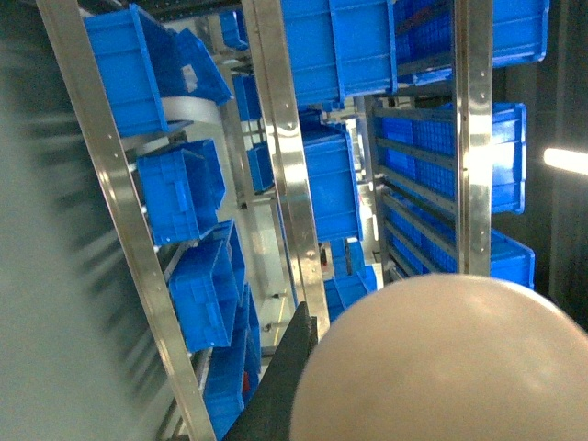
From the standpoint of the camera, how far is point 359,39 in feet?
3.42

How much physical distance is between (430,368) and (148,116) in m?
1.21

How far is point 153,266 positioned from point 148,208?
0.672 feet

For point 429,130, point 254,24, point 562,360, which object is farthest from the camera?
point 429,130

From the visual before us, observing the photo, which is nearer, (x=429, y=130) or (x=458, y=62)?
(x=458, y=62)

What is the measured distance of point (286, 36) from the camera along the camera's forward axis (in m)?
1.01

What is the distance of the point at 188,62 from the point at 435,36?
973mm

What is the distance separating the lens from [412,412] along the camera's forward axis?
6.3 centimetres

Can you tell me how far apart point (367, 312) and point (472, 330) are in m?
0.02

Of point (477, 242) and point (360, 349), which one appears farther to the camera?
point (477, 242)

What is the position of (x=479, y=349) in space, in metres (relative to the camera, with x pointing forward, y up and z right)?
(0.068, -0.022, 0.032)

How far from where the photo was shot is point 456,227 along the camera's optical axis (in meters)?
1.22

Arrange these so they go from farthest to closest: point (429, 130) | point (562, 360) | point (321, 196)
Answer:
point (429, 130), point (321, 196), point (562, 360)

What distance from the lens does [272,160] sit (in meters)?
1.07

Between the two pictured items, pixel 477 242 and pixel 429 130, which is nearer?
pixel 477 242

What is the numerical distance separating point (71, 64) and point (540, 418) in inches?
51.52

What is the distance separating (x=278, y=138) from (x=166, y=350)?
0.88 meters

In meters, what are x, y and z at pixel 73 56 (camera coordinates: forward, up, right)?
(1.041, 0.491, -0.650)

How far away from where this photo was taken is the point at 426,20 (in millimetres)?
1248

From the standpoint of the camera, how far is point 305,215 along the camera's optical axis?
116.4cm

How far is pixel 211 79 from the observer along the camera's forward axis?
156.7 centimetres

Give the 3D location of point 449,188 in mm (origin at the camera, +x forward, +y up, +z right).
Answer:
(1334, 146, 530)

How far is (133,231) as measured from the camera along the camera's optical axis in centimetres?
120.3
